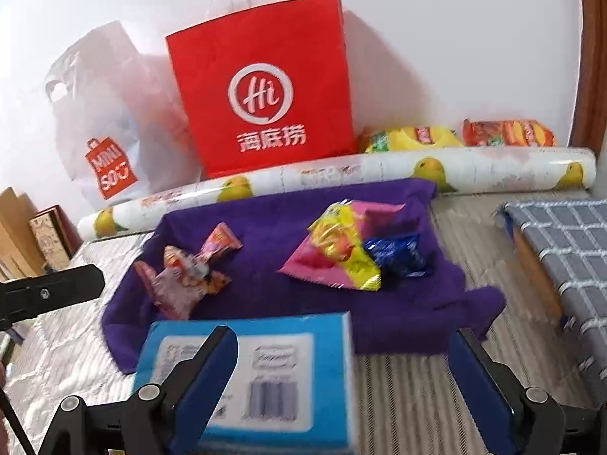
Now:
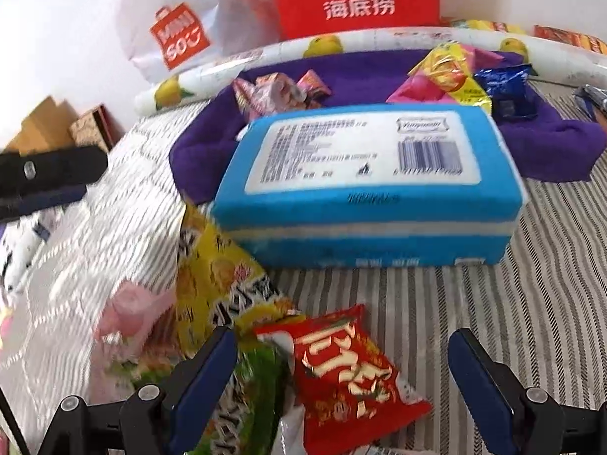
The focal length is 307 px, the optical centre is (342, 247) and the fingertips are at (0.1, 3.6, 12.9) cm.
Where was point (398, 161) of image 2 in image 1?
[246, 406]
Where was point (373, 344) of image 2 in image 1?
out of view
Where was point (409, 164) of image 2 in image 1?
[254, 410]
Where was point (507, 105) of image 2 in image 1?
[400, 269]
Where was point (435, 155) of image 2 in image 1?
[276, 400]
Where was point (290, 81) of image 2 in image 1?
[189, 263]
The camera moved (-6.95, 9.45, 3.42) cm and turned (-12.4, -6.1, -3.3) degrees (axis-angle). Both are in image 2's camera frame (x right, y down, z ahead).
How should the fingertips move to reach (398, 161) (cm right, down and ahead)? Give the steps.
In image 1: (246, 406)
Lens distortion: too large to triangulate
Depth: about 14.2 cm
Right of the camera: about 2.7 cm
Down from the camera: about -4.1 cm
From the fingertips = (right, down, depth) - fingertips = (2.7, -4.1, 14.2) - (0.1, 3.6, 12.9) = (2.6, -7.7, 1.3) cm
Would closing now pinch that exact spot? no
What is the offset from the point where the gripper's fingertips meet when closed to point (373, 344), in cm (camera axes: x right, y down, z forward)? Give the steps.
In image 1: out of view, so can't triangulate
Depth: about 13.0 cm
Right of the camera: about 1.4 cm
Down from the camera: about 4.3 cm
From the fingertips = (right, down, depth) - fingertips = (1.4, 4.3, 13.0) - (0.1, 3.6, 12.9) = (1.3, 0.7, 0.1) cm
Would closing now pinch that exact spot? yes
